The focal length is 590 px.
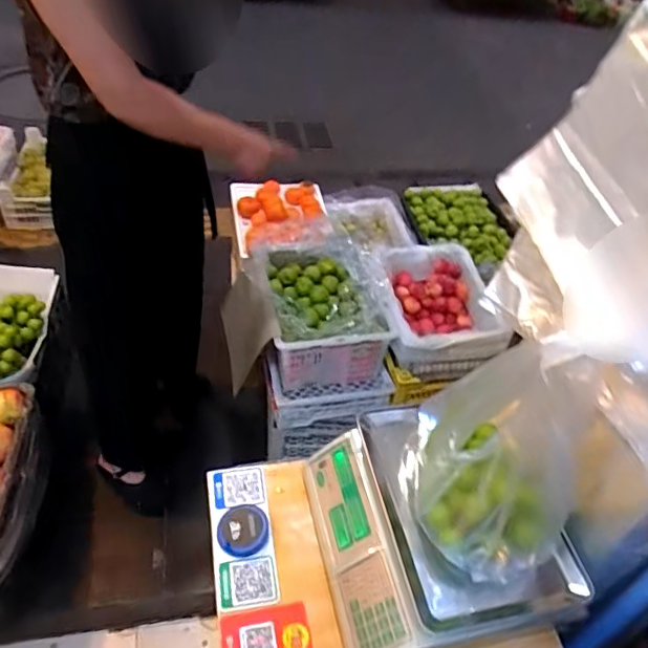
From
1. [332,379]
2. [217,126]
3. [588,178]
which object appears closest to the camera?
[588,178]

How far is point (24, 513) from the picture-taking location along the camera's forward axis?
1306 mm

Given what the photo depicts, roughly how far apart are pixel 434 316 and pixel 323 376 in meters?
0.35

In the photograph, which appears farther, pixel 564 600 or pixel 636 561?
pixel 636 561

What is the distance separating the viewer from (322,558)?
34.71 inches

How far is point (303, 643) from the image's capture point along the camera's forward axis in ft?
2.62

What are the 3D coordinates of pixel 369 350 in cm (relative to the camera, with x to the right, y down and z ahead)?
(10.6, 6.2, 136.3)

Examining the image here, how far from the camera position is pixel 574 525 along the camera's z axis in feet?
2.87

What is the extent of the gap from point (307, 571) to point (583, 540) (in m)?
0.41

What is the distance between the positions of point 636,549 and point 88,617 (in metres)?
1.21

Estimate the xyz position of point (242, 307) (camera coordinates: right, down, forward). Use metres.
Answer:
(-0.186, -0.037, 1.340)

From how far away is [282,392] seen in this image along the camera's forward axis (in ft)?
4.68

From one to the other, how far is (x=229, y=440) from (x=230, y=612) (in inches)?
46.00

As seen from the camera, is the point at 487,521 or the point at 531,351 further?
the point at 487,521

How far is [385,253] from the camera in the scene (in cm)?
161.2

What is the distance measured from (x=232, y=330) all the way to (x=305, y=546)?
627 millimetres

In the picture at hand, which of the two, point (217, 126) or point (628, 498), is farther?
point (217, 126)

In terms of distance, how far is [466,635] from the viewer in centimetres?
72.0

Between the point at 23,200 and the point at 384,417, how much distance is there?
7.229ft

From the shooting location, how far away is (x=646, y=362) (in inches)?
21.92

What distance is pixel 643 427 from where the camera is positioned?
0.62 meters

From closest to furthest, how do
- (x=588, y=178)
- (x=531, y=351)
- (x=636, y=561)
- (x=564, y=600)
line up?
(x=531, y=351)
(x=588, y=178)
(x=564, y=600)
(x=636, y=561)

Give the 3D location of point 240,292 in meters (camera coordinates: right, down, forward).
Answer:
(-0.195, -0.075, 1.374)
